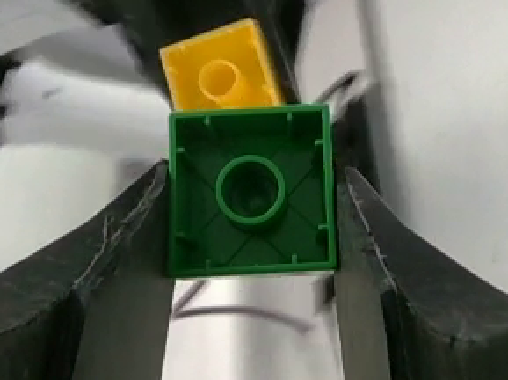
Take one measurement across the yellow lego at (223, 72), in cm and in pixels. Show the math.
Actual size ≈ 3.3 cm
Opposite edges: (169, 87), (269, 60)
Size in pixels = √((269 − 169)² + (87 − 60)²) = 104 px
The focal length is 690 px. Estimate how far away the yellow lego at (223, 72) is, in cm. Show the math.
Depth = focal length × actual size ÷ size in pixels = 690 × 3.3 ÷ 104 = 21.9 cm
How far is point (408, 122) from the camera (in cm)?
65.6
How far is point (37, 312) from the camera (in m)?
0.071
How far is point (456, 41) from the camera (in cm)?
63.9
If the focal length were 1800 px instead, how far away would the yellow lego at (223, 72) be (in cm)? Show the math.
Depth = focal length × actual size ÷ size in pixels = 1800 × 3.3 ÷ 104 = 57.1 cm
